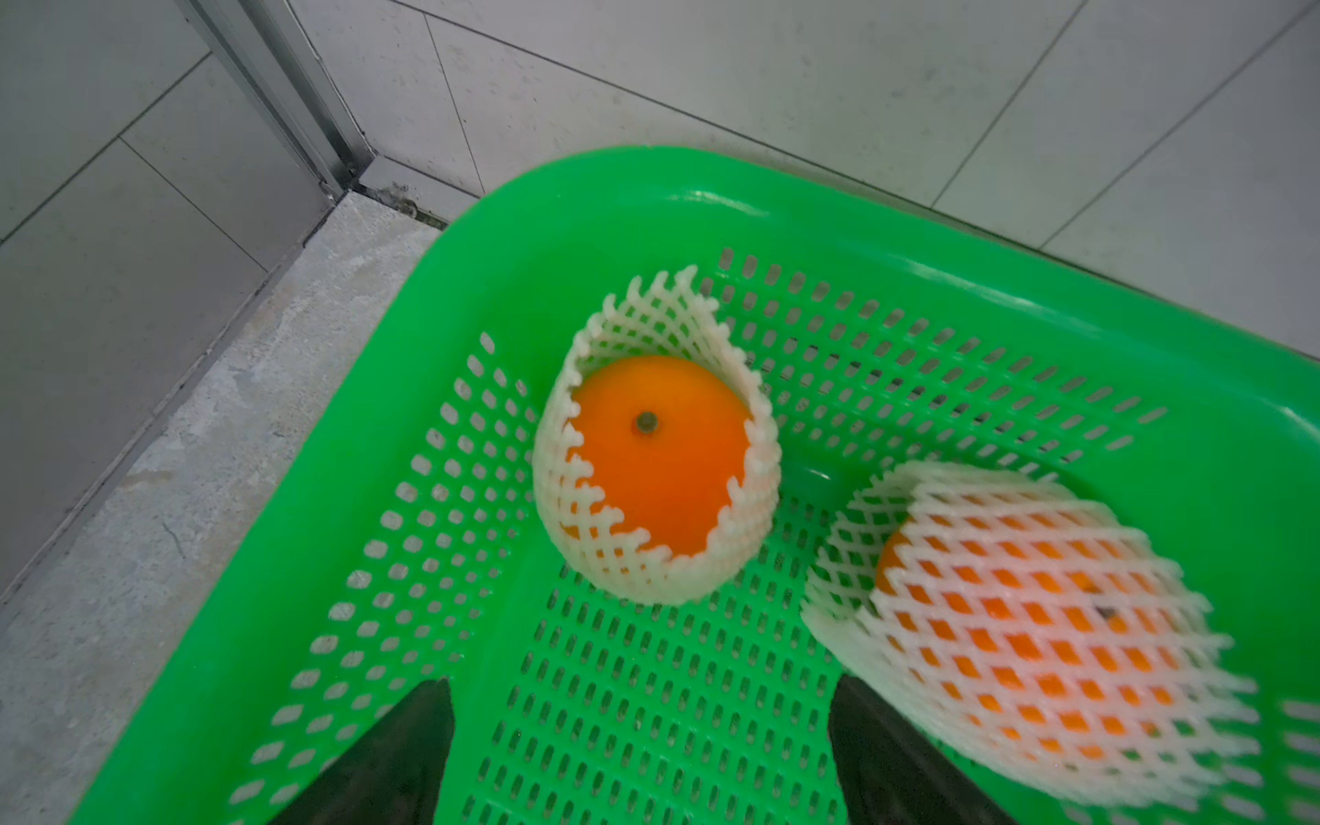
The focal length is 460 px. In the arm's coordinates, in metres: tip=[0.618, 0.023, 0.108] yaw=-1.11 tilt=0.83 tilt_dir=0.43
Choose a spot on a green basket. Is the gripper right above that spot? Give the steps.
Green basket: at (643, 186)
Going straight down, the gripper lands at: (636, 657)
Gap right in the image ≈ -0.001 m
Gap up in the image ≈ 0.118 m
Image right, in the arm's axes = (cos(yaw), sin(yaw)) = (cos(-1.11), sin(-1.11)) = (0.445, -0.896)
Image up, in the arm's axes = (-sin(yaw), cos(yaw)) = (0.896, 0.445)
Move = gap right × image right + gap up × image up = -0.001 × (0.445, -0.896) + 0.118 × (0.896, 0.445) = (0.105, 0.053) m
New position = tip + move = (0.618, 0.023) + (0.105, 0.053) = (0.723, 0.076) m
Distance to move = √(0.105² + 0.053²) = 0.118 m
Lined up (within 0.02 m)? 0.118 ≥ 0.02, so no
